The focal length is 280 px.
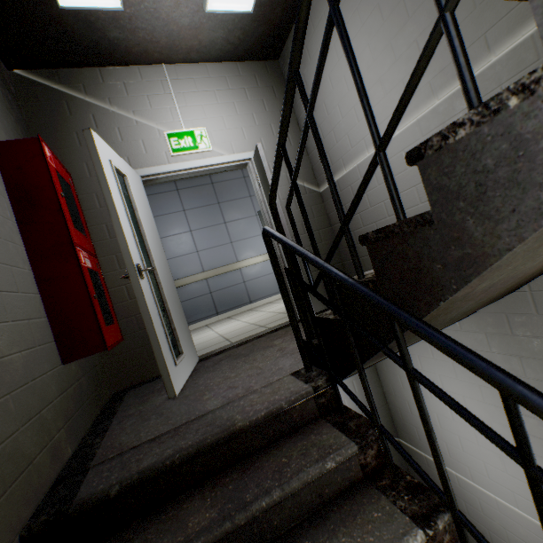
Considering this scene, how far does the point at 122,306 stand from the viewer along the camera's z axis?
2.91 m

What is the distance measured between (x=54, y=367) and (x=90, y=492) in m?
0.90

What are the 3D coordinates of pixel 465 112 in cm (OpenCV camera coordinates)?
(135, -111, 199)

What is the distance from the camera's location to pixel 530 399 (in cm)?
62

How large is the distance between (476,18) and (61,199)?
3008mm

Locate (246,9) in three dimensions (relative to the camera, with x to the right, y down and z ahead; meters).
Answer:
(-0.26, -2.67, 2.91)

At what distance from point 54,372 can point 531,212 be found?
2365 millimetres

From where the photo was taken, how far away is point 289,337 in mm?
2793

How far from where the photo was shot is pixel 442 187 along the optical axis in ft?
2.42

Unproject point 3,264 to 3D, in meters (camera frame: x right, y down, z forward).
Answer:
(-1.51, -0.04, 1.60)

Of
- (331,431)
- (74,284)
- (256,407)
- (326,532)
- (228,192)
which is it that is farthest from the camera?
(228,192)

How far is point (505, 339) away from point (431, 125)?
5.75ft

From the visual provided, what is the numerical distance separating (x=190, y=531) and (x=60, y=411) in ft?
3.80

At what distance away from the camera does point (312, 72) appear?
3.29 metres

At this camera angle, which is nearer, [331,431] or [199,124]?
[331,431]

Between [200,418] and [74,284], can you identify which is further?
[74,284]

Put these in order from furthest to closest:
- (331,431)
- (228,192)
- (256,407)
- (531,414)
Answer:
(228,192), (531,414), (256,407), (331,431)

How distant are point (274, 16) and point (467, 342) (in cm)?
389

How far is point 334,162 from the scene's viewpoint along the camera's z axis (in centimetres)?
341

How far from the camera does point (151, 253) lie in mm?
2541

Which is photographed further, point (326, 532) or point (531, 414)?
point (531, 414)

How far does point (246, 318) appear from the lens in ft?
17.2

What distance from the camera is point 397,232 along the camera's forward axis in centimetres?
91
